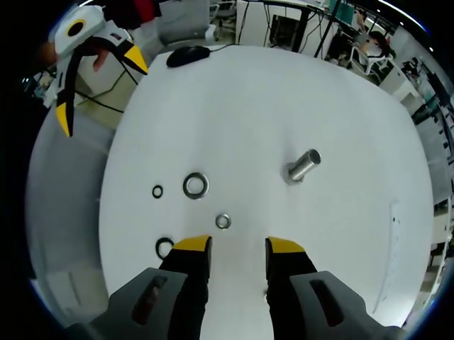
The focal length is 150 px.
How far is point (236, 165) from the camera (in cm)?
20.0
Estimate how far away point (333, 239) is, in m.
0.168
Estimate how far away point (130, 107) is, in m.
0.237
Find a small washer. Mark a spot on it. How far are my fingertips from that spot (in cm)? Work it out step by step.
Where the fingertips would meet: at (237, 242), depth ≈ 12.5 cm
Small washer: at (196, 175), depth ≈ 19.3 cm
Forward = object depth − fingertip depth = 19.3 − 12.5 = 6.8 cm
Right of the fingertips ≈ -5.2 cm
Down from the fingertips ≈ -5.9 cm
Distance = √(forward² + right² + down²) = √(6.8² + (-5.2)² + (-5.9)²) = 10.4 cm
